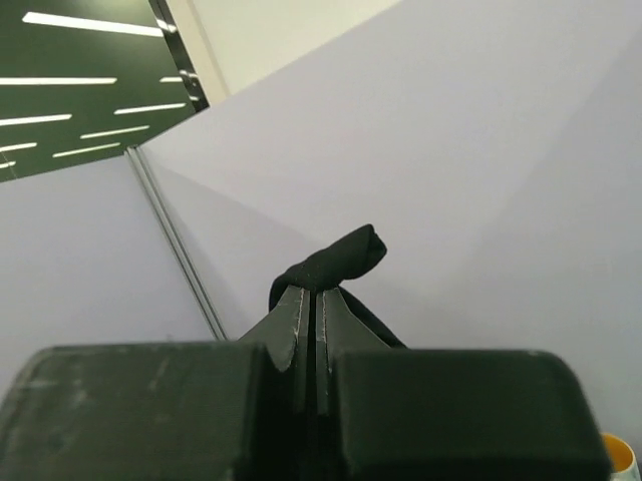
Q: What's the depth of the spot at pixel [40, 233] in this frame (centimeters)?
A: 80.8 cm
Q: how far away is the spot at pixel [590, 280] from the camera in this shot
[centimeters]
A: 65.7 cm
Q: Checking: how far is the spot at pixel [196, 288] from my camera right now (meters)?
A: 1.102 m
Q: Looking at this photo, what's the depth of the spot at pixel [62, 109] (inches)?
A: 102.7 in
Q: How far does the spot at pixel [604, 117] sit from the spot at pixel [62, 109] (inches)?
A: 120.1 in
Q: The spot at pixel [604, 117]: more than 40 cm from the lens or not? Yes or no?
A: yes
